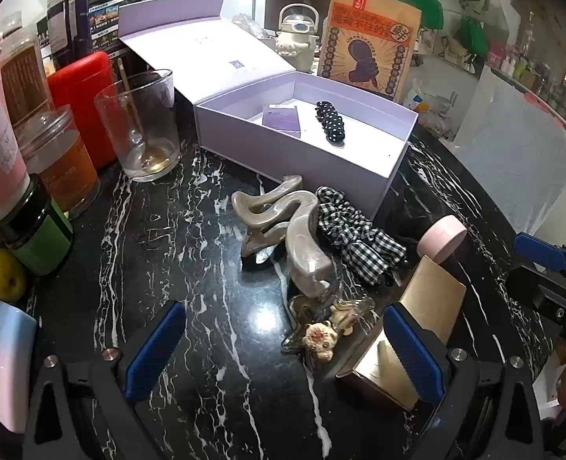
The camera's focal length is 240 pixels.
The open lilac box seen at (303, 163) lies at roughly 21.1 centimeters from the camera.
The scene depth at the checked scrunchie seen at (358, 238) is 18.8 centimeters.
Between the pink round tin seen at (443, 238) and the gold box seen at (435, 296), the distance is 5.2 centimeters.
The distance separating the checked scrunchie seen at (358, 238) and pixel (189, 391) is roughly 16.8 centimeters.
